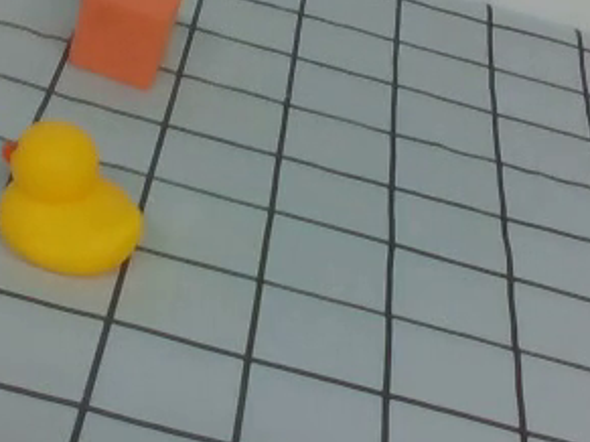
[request] Can the hand, opened 8 cm, get around the yellow duck? (Y/N)
[reply] Y
[request] distance from camera to the yellow duck? Give it in cm. Round it.
[reply] around 40 cm
